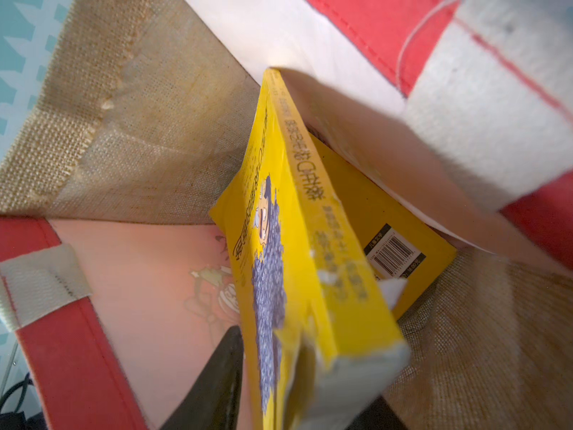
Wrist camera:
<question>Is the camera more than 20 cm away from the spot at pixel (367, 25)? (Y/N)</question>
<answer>N</answer>
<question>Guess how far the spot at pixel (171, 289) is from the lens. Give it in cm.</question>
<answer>The spot at pixel (171, 289) sits about 18.1 cm away.</answer>
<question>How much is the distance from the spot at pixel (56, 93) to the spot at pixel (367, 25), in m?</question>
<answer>Estimated: 0.160 m.</answer>
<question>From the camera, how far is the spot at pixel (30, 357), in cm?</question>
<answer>Roughly 12.4 cm from the viewpoint.</answer>
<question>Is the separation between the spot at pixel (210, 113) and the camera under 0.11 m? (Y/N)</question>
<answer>N</answer>
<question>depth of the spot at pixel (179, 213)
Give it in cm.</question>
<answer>The camera is 25.3 cm from the spot at pixel (179, 213).</answer>
